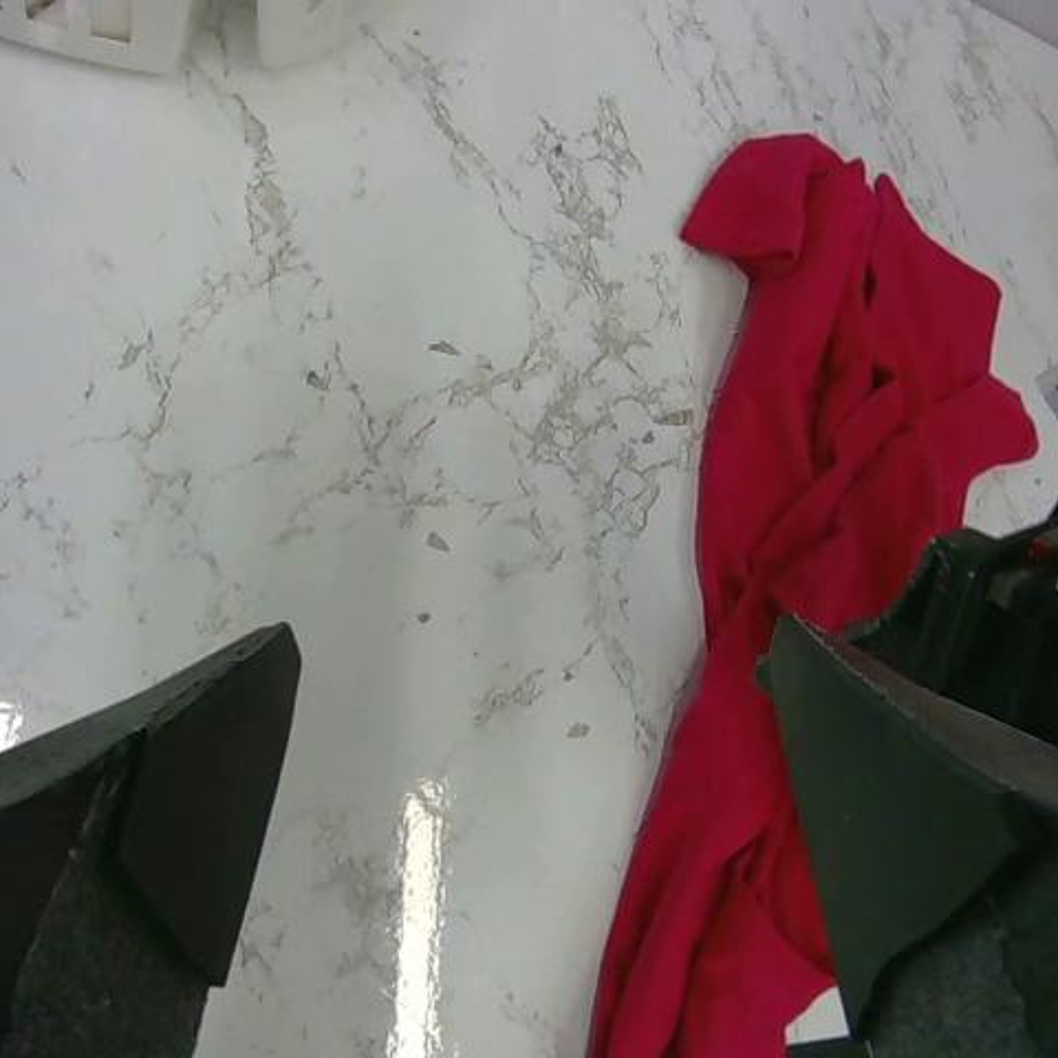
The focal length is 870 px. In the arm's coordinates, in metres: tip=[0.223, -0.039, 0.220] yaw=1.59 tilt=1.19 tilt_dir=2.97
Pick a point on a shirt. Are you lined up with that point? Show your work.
Shirt: at (814, 463)
Where the gripper would land, going straight down: (305, 715)
Gap right in the picture ≈ 0.257 m
Gap up in the picture ≈ 0.137 m
Picture right, in the arm's axes = (cos(yaw), sin(yaw)) = (cos(1.59), sin(1.59)) = (-0.019, 1.000)
Picture up, in the arm's axes = (-sin(yaw), cos(yaw)) = (-1.000, -0.019)
Move = gap right * picture right + gap up * picture up = 0.257 * (-0.019, 1.000) + 0.137 * (-1.000, -0.019) = (-0.142, 0.254) m
Target = tip + move = (0.223, -0.039) + (-0.142, 0.254) = (0.081, 0.215) m
Length of the move = sqrt((-0.142)^2 + 0.254^2) = 0.291 m
Lined up (within 0.02 m)? 0.291 >= 0.02, so no
